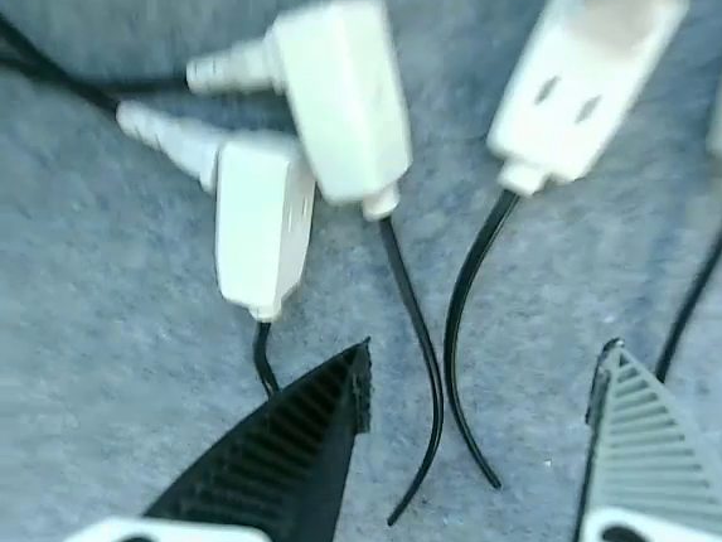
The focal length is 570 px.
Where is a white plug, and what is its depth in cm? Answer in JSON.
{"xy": [265, 209], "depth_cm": 16.8}
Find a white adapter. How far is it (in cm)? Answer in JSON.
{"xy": [597, 42], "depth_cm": 14.8}
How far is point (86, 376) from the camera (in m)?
0.23
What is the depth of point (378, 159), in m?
0.16
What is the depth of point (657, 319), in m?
0.20
